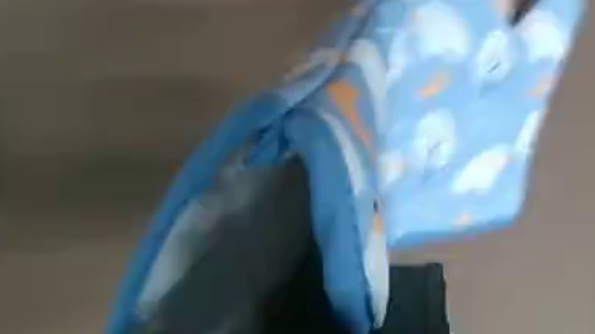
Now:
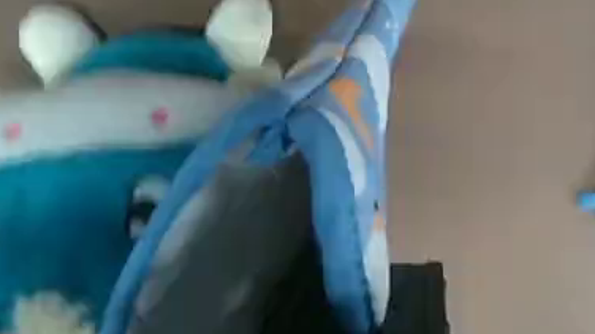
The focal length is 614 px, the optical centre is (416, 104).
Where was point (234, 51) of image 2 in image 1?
out of view
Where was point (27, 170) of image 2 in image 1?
out of view
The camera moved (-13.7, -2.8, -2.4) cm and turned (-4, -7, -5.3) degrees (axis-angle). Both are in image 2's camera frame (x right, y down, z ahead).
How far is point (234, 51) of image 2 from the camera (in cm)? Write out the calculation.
In image 1: out of view, so can't triangulate
Depth by eye ~ 34.9 cm
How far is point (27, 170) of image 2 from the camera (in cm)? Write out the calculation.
In image 1: out of view, so can't triangulate
Depth by eye ~ 21.7 cm
